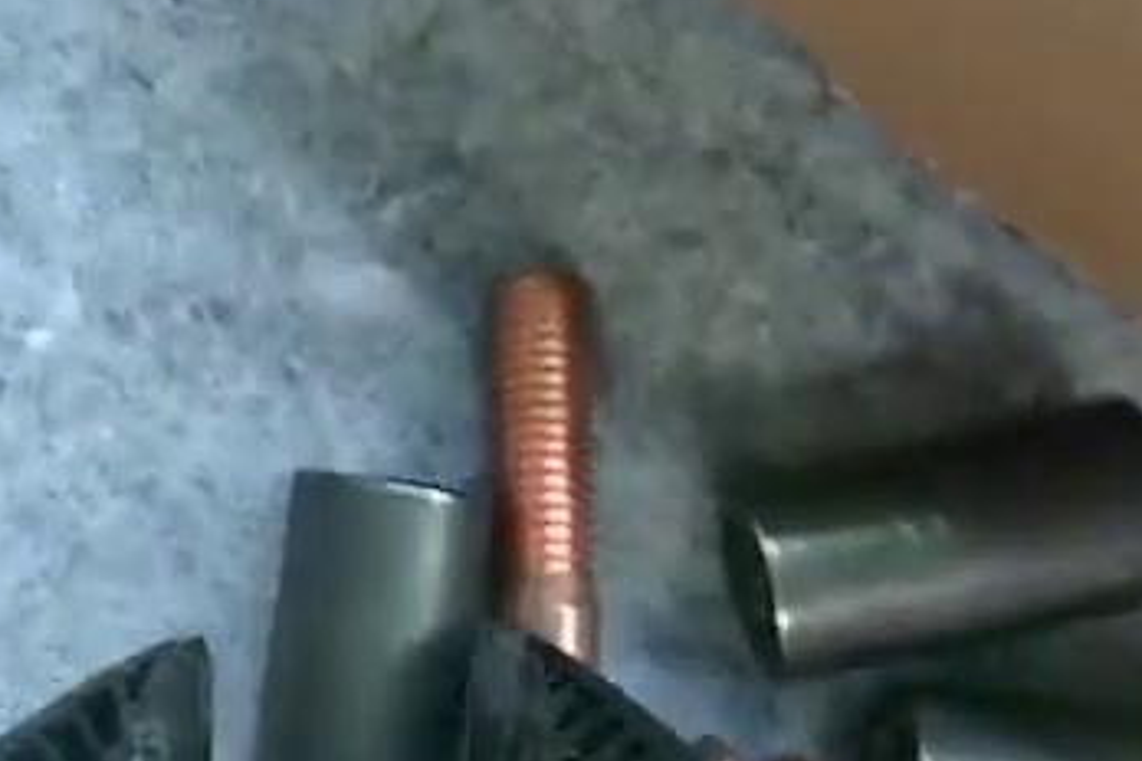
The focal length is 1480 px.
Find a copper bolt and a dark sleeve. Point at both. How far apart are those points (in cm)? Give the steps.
Copper bolt: at (539, 454), depth ≈ 13.4 cm
Dark sleeve: at (346, 674), depth ≈ 12.8 cm
Gap across the image ≈ 2.6 cm
Depth gap = 13.4 - 12.8 = 0.6 cm
Distance = sqrt(gap across the image^2 + depth gap^2) = sqrt(2.6^2 + 0.6^2) = 2.7 cm
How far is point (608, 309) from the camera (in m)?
0.140
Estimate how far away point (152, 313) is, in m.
0.145
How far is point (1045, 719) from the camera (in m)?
0.125
